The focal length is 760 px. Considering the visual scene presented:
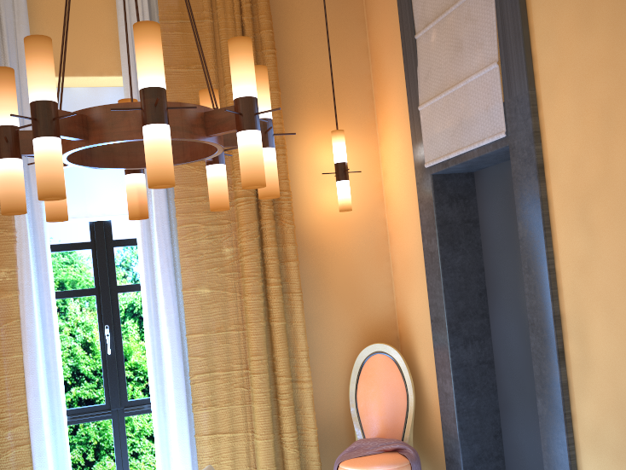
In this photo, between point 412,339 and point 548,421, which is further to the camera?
point 412,339

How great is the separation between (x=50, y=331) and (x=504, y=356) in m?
2.67

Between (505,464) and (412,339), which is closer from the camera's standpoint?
(505,464)

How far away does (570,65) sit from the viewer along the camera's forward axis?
3255 millimetres

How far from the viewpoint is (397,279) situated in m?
5.18

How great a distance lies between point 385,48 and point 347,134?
2.05 ft

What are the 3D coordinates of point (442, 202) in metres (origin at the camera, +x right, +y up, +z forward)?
(0.77, 0.19, 4.50)

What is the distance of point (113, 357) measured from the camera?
16.0 feet

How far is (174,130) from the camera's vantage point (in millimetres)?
2678

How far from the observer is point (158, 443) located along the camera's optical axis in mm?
4584

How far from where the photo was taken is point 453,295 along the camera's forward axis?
4.47 metres

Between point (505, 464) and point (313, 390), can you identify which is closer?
point (505, 464)

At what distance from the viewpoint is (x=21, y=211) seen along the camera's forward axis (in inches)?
108

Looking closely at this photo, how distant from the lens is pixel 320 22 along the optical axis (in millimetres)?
5246

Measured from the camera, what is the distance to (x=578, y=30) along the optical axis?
125 inches

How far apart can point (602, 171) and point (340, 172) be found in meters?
2.10

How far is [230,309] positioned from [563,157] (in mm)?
2296

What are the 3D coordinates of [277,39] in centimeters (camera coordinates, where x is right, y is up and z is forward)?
(-24, 131, 514)

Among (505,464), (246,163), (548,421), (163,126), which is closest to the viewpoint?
(163,126)

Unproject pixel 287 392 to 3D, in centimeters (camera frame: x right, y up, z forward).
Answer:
(-16, -99, 471)

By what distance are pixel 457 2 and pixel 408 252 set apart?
64.4 inches

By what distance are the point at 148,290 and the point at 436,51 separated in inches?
87.5

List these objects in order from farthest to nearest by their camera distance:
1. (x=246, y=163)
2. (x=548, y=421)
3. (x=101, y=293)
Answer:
(x=101, y=293)
(x=548, y=421)
(x=246, y=163)
